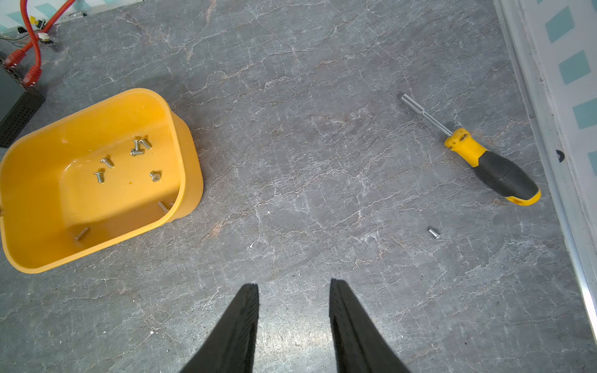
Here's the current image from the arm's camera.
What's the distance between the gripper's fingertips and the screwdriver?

279mm.

